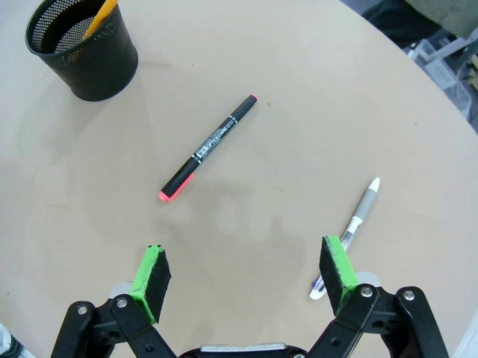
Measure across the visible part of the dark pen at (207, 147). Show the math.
True size ≈ 13.0 cm
Edges: (161, 200), (254, 96)
Size in the image = √((254 - 161)² + (200 - 96)²) = 140 px
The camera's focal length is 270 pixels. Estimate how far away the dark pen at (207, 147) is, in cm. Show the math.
Depth = focal length × true size / size in the image = 270 × 13.0 / 140 = 25.1 cm
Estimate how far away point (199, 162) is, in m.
0.239
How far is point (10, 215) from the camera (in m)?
0.215
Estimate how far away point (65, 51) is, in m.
0.147
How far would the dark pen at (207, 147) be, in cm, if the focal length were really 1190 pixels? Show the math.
Depth = focal length × true size / size in the image = 1190 × 13.0 / 140 = 110.5 cm
